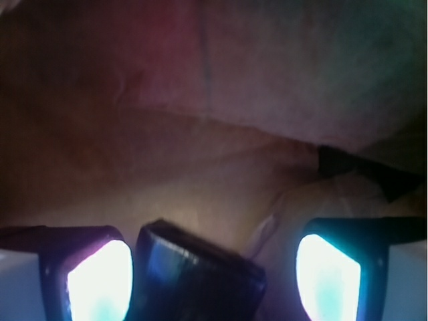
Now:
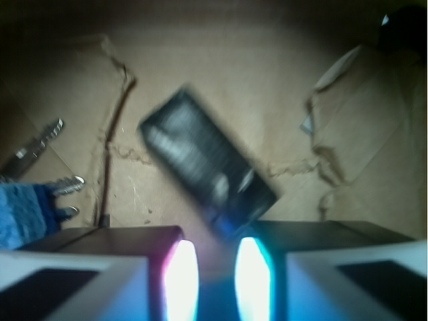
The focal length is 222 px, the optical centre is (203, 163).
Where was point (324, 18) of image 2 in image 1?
[245, 150]
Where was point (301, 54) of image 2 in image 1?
[225, 203]
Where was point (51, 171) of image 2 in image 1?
out of view
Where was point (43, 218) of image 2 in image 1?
out of view
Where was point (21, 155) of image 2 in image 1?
out of view
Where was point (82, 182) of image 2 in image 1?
out of view
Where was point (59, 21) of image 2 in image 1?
out of view
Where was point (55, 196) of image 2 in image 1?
out of view
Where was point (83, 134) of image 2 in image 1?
out of view
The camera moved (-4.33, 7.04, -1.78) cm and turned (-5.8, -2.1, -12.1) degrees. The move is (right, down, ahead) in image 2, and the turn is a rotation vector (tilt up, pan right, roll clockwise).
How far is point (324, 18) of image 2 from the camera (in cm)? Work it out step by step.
Match in image 1: (245, 150)
Lens distortion: too large to triangulate
Depth ≈ 11.6 cm
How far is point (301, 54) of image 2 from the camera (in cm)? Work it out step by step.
Match in image 1: (225, 203)
Lens distortion: small
With the camera's turn undone = (225, 203) rotated by (5.8, 2.1, 12.1) degrees = (226, 185)
Disparity in y = 185 - 54 = 131 px
Pixels from centre = 185 - 163 = 22 px
Depth = (focal length · move down - pixels from centre · move ahead) / disparity = (222 · 7.04 - 22 · (-1.78)) / 131 = (1562.88 - (-39.16)) / 131 = 1602.04 / 131 = 12.2 cm
